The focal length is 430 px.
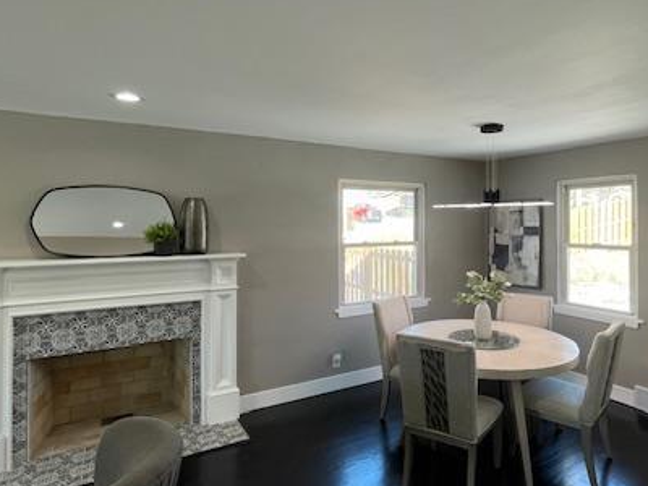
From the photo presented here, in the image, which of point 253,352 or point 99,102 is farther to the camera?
point 253,352

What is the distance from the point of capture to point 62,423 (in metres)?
3.82

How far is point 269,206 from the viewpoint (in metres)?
4.06

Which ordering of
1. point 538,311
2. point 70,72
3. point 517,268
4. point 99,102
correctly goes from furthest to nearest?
point 517,268, point 538,311, point 99,102, point 70,72

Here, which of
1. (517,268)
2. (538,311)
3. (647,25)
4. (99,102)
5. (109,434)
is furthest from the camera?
(517,268)

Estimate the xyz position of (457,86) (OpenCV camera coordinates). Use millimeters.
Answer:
(753, -874, 2291)

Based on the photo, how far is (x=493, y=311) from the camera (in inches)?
196

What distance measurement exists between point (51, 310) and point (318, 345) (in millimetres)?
2153

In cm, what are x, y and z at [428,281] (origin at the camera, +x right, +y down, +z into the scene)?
(122, 42, 489)

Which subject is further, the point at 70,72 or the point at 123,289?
the point at 123,289

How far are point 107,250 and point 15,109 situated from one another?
1123mm

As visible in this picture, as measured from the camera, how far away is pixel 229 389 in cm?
379

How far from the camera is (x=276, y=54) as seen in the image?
6.40 ft

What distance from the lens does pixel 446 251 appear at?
4967 mm

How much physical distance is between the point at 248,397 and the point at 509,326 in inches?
93.5

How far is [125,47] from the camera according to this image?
77.8 inches

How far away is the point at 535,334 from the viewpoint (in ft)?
11.2

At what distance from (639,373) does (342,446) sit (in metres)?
2.66

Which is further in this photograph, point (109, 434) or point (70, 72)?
point (70, 72)

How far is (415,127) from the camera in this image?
10.9 feet

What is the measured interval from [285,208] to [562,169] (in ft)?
9.32

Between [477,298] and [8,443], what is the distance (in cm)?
334

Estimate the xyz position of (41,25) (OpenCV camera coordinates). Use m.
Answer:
(-1.07, -0.85, 1.77)
